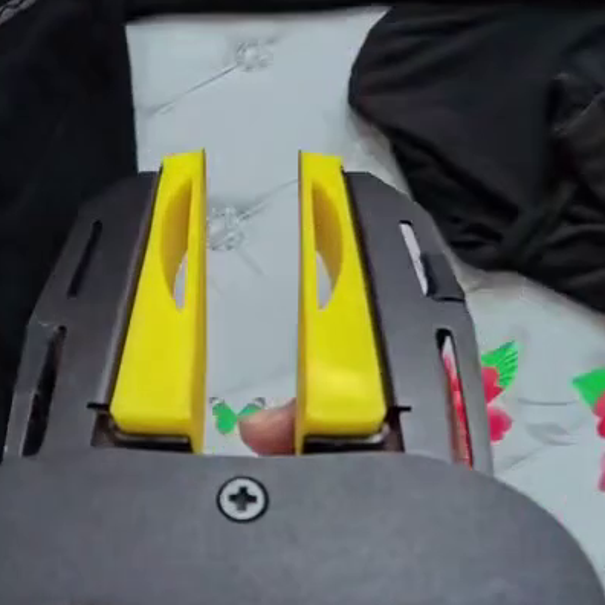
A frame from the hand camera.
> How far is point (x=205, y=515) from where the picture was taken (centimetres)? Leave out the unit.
5.2
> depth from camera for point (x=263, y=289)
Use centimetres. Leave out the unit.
30.2
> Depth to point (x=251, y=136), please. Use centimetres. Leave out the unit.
30.5
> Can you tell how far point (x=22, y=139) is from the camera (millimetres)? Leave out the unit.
339
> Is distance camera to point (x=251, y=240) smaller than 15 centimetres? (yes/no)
no
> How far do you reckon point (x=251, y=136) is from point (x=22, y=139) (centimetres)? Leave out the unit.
24.3
